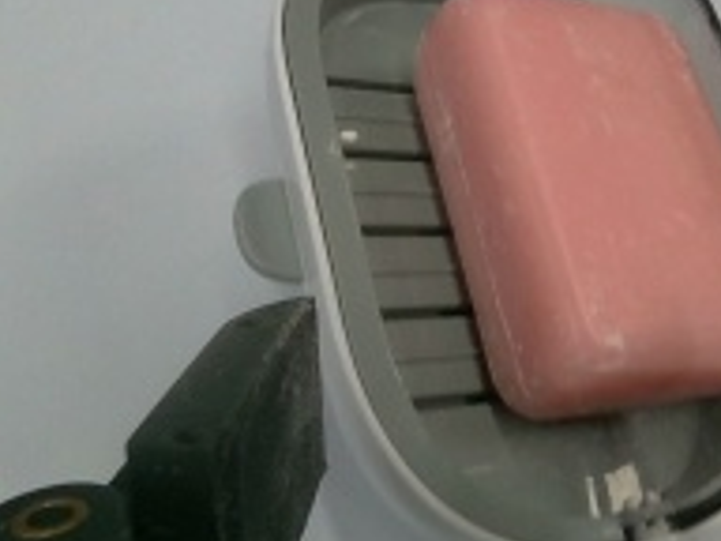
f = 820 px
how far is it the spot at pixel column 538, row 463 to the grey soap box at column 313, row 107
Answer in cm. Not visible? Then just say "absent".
~7.0 centimeters
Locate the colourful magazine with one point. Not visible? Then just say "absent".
absent
